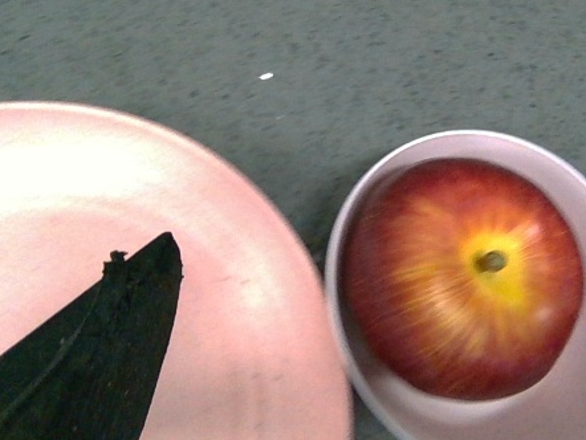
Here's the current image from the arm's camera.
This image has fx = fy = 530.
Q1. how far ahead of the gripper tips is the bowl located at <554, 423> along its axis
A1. 32 millimeters

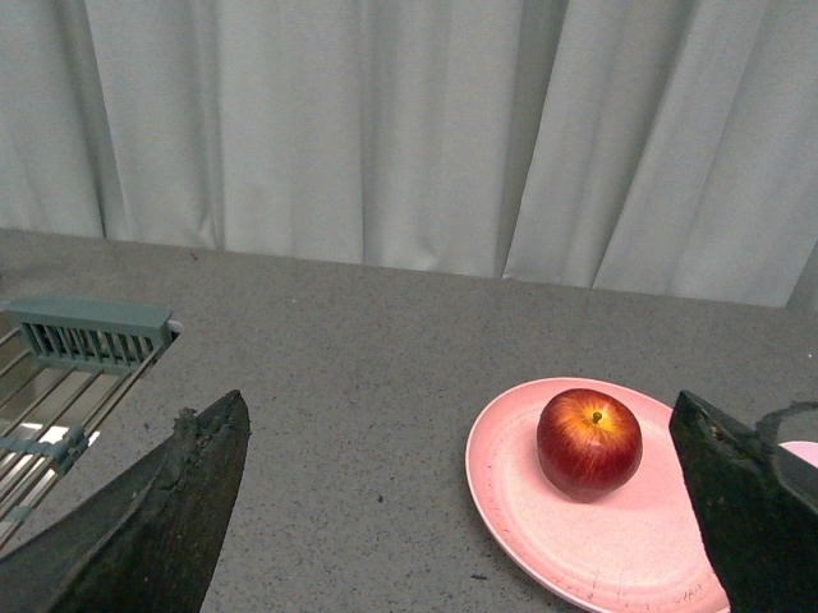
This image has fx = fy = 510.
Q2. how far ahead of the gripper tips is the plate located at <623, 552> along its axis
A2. 157 millimeters

